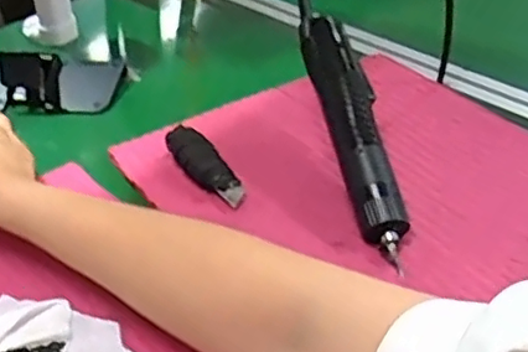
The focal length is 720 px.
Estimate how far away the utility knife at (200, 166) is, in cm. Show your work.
Edges: (172, 128), (239, 206)
Actual size across the view ≈ 8.1 cm
Size in the image = √((239 − 172)² + (206 − 128)²) = 103 px
Depth = focal length × actual size / size in the image = 720 × 8.1 / 103 = 56.6 cm
